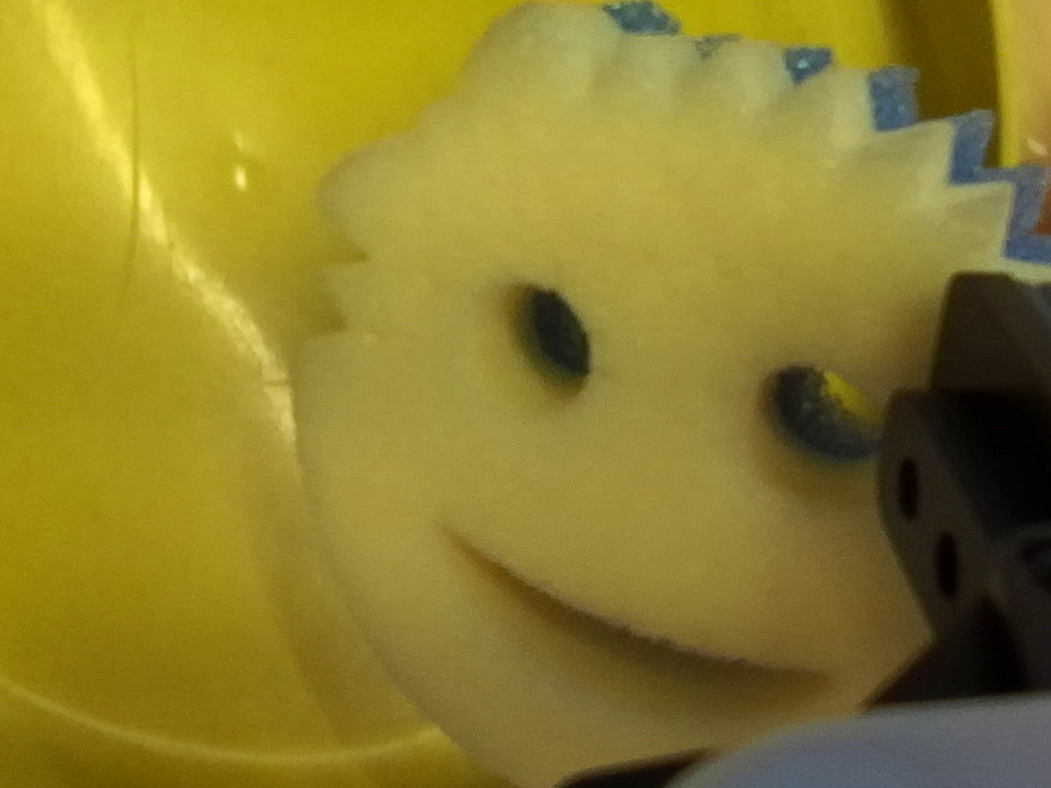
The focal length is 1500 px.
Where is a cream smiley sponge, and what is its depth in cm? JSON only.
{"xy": [670, 219], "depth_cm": 16.3}
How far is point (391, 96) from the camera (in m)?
0.261
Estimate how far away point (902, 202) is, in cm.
15.4
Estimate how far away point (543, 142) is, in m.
0.168
